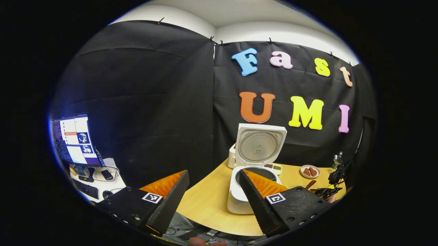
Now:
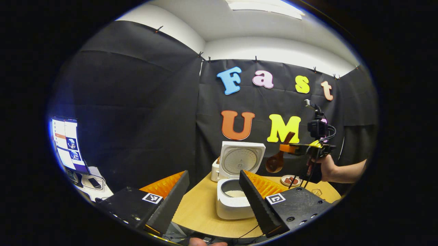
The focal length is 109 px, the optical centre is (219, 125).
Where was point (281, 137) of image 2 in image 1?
[303, 121]
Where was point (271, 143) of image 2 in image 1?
[293, 127]
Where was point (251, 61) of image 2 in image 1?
[266, 43]
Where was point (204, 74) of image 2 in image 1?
[218, 57]
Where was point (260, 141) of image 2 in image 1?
[281, 124]
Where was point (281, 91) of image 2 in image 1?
[301, 72]
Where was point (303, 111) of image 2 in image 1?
[326, 95]
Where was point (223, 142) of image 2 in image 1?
[240, 125]
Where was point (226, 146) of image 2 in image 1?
[243, 128]
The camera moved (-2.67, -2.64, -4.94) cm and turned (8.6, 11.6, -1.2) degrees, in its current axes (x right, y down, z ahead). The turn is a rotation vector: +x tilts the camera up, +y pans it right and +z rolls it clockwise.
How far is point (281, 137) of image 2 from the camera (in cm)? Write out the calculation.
In image 1: (303, 121)
Lens distortion: too large to triangulate
Estimated depth ~ 89.4 cm
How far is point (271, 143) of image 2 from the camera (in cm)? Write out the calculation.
In image 1: (293, 127)
Lens distortion: too large to triangulate
Estimated depth ~ 91.1 cm
